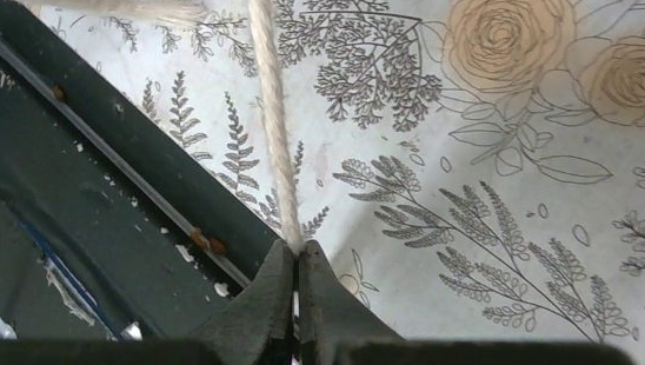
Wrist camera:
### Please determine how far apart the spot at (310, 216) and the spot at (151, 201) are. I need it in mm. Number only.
90

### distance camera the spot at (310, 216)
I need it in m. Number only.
0.202

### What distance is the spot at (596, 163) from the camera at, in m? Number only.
0.159

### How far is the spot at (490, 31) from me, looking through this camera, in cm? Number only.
17.3

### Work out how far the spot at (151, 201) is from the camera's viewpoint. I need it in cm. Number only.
24.5

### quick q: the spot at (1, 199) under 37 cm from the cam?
yes

